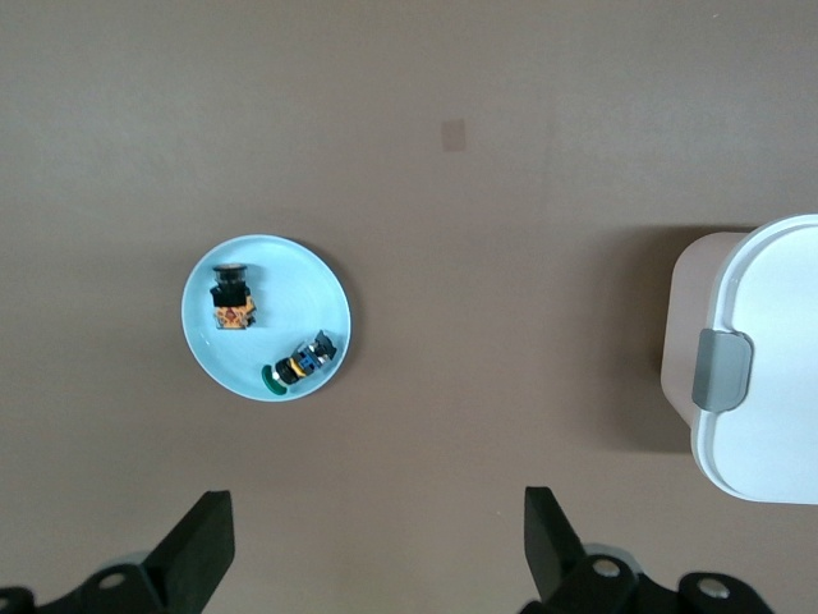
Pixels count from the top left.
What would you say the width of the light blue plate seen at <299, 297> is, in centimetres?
18.4cm
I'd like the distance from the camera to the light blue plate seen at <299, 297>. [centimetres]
54.1cm
